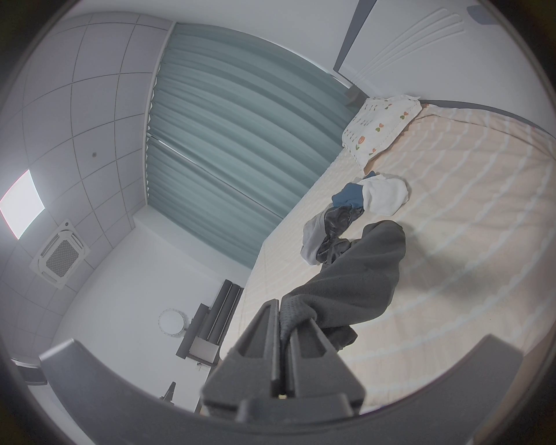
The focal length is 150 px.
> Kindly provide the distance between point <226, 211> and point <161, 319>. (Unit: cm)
230.4 cm
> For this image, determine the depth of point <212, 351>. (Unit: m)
1.939 m
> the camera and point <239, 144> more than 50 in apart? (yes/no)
yes
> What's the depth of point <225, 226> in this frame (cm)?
251.8 cm
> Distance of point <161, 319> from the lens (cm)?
196.3 cm
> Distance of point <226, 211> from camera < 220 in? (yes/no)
yes
